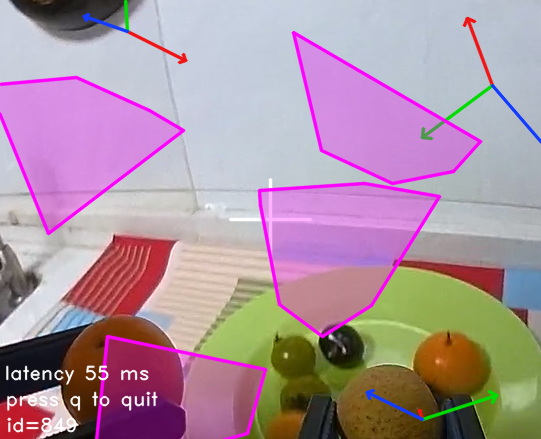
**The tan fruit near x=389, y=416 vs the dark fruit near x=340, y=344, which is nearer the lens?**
The tan fruit

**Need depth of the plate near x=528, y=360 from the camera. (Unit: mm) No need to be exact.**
246 millimetres

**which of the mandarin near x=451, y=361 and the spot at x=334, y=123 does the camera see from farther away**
The spot at x=334, y=123

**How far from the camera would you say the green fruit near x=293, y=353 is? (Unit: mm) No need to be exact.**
287 millimetres

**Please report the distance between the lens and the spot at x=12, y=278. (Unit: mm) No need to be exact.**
488 millimetres

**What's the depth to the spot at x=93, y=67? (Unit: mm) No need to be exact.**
426 millimetres

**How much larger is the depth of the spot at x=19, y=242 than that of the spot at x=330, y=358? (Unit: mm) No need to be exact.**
291 millimetres

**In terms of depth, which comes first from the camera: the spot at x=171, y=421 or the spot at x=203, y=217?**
The spot at x=171, y=421

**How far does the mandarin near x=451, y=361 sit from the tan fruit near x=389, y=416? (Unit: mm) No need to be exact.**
164 millimetres

